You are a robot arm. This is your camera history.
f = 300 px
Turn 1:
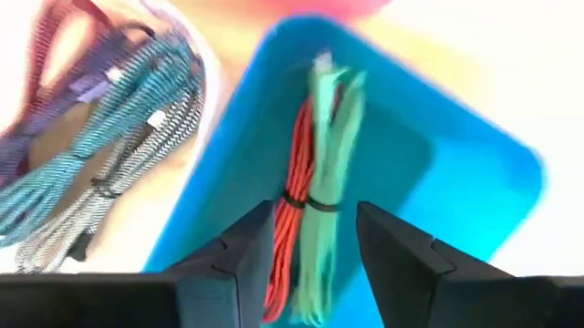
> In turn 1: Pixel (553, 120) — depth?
Estimated at 17.7 centimetres.
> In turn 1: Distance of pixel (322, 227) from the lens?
That's 16.8 centimetres.
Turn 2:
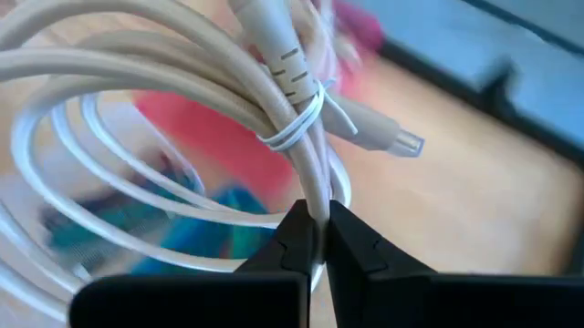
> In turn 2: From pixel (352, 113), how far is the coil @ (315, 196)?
roughly 3.6 centimetres
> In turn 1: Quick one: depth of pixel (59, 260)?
It's about 17.9 centimetres away.
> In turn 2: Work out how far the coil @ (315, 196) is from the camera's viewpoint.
That's 9.1 centimetres.
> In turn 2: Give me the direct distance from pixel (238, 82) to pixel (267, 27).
About 1.7 centimetres, straight-line.
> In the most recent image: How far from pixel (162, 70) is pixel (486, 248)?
Looks like 40.8 centimetres.
